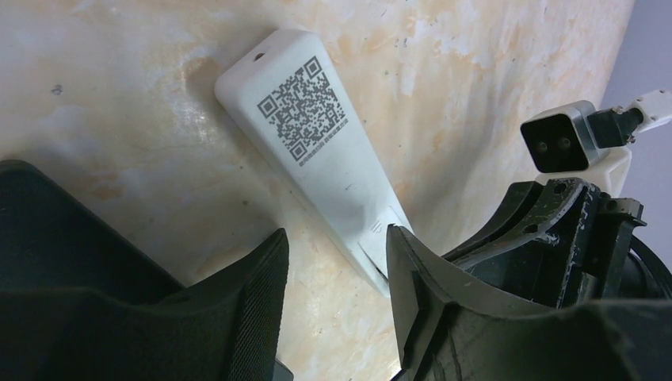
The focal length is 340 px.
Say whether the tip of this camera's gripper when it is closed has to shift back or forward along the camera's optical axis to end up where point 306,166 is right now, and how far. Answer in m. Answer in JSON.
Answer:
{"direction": "back", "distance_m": 0.027}

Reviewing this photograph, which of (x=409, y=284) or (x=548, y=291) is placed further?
(x=548, y=291)

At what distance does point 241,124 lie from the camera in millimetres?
111

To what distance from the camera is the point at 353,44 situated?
14.7 cm

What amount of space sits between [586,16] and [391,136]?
34.0 cm

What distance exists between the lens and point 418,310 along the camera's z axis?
0.095 meters

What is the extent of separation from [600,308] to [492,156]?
0.285 meters

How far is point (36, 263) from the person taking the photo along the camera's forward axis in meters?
0.081

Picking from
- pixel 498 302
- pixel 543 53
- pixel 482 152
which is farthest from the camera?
pixel 543 53

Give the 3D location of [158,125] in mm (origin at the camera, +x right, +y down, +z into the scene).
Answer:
(-55, -20, 103)

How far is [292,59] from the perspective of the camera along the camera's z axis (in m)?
0.104

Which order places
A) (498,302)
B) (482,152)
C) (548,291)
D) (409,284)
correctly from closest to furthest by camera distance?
(498,302)
(409,284)
(548,291)
(482,152)

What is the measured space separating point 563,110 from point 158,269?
24.4 centimetres

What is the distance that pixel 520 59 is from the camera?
277 millimetres

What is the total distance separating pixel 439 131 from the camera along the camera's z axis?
8.72 inches

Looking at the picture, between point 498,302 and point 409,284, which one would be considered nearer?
point 498,302

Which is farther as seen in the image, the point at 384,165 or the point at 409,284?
the point at 384,165

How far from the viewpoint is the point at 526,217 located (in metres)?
0.201

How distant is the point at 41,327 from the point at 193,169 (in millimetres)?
89

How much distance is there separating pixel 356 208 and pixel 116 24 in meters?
0.103

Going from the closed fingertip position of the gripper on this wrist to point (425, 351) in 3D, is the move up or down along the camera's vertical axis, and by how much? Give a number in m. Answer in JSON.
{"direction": "down", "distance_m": 0.022}

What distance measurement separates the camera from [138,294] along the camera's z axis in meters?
0.103

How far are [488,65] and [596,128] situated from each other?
3.17 inches

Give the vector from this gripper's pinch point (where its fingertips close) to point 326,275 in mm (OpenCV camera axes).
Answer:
(-8, 26, 35)

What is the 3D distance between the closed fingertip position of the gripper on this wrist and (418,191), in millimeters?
94

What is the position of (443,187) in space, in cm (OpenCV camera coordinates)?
(7.4, -0.2, 25.0)

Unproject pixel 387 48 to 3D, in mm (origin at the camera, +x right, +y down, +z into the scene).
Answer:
(22, -68, 163)
